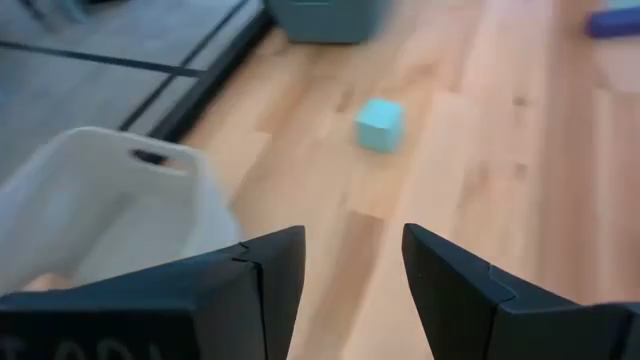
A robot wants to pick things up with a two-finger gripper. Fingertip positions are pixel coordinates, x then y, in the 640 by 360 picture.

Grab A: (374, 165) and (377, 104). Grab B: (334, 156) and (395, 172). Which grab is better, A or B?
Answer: A

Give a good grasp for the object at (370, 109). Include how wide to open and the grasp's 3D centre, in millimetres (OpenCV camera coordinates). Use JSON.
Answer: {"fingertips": [[352, 126], [410, 141]], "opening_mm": 53, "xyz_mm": [49, -43, 280]}

